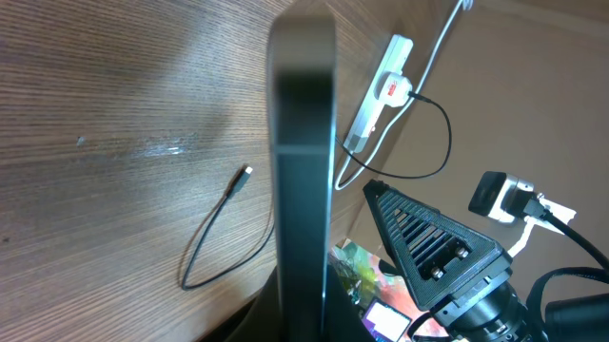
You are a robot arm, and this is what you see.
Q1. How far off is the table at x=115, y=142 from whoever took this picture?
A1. 199mm

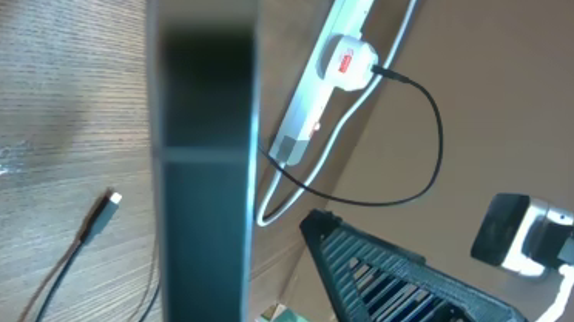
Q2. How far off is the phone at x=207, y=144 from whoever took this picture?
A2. 45mm

